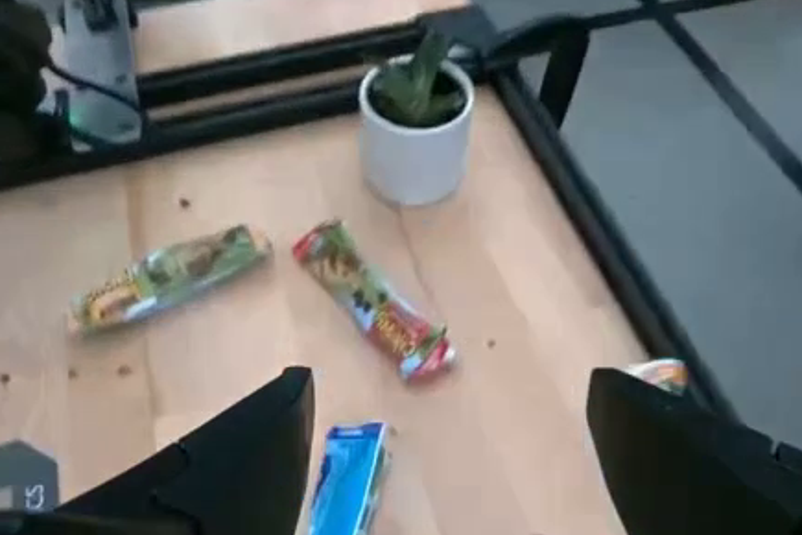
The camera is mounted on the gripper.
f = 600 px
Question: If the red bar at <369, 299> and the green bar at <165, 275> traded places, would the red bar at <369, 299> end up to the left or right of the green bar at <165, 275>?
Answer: left

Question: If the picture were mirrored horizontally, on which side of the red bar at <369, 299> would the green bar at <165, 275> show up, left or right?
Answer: right

